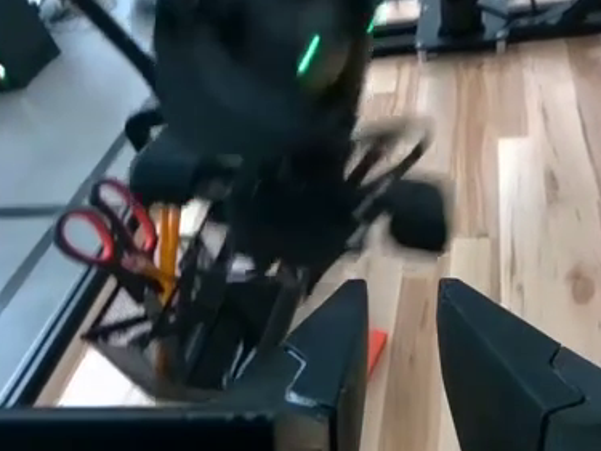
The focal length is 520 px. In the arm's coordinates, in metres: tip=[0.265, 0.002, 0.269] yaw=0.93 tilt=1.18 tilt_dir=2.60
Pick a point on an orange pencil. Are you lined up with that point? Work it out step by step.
Orange pencil: at (169, 238)
Spot straight below the gripper: below the image
Error right in the image: about -0.210 m
Error up in the image: about 0.225 m
Image right, in the arm's axes = (cos(yaw), sin(yaw)) = (cos(0.93), sin(0.93)) = (0.598, 0.802)
Image up, in the arm's axes = (-sin(yaw), cos(yaw)) = (-0.802, 0.598)
Move = error right * image right + error up * image up = -0.210 * (0.598, 0.802) + 0.225 * (-0.802, 0.598) = (-0.306, -0.034) m
Goal = tip + move = (0.265, 0.002) + (-0.306, -0.034) = (-0.041, -0.032) m
Length of the move = sqrt((-0.306)^2 + (-0.034)^2) = 0.308 m
Lined up (within 0.02 m)? 0.308 >= 0.02, so no
